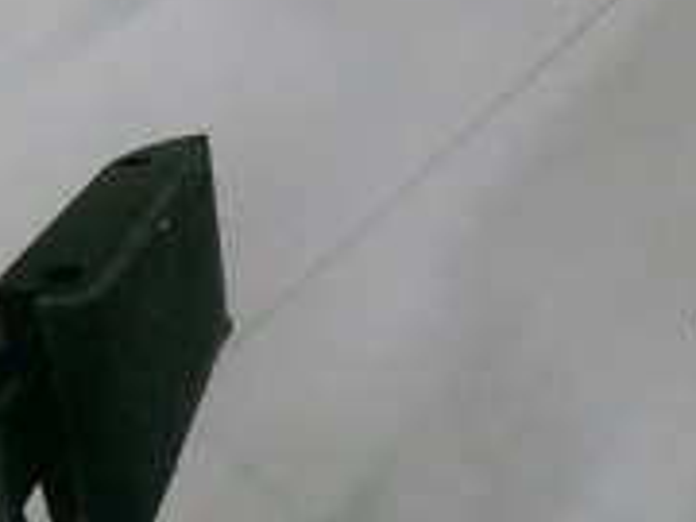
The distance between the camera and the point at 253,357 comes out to 170 millimetres.
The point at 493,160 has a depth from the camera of 191 millimetres.
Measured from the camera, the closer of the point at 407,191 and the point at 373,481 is the point at 373,481.
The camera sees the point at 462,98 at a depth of 201 millimetres.
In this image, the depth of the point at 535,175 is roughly 188 millimetres.
